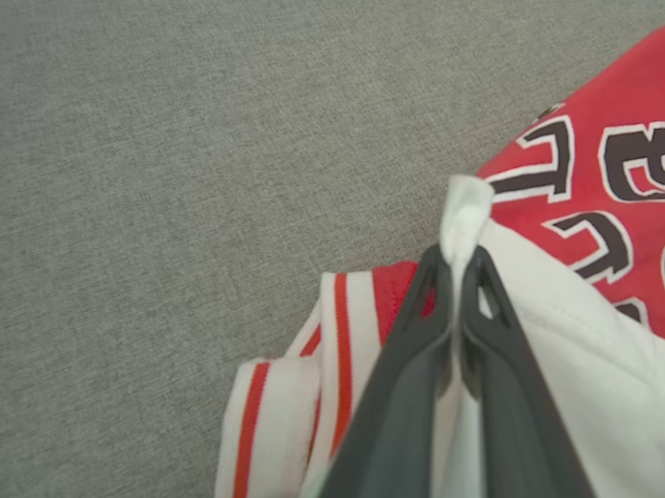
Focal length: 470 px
[INFO] pixel (201, 319) z-depth: 16.5 cm
[INFO] estimated depth of pixel (74, 394): 15.6 cm
[INFO] relative depth pixel (59, 235) wrt pixel (633, 356): 7.3 cm
[INFO] estimated depth of pixel (466, 156): 19.5 cm
[INFO] pixel (355, 105) camera range: 20.7 cm
[INFO] pixel (305, 163) observed depth: 19.2 cm
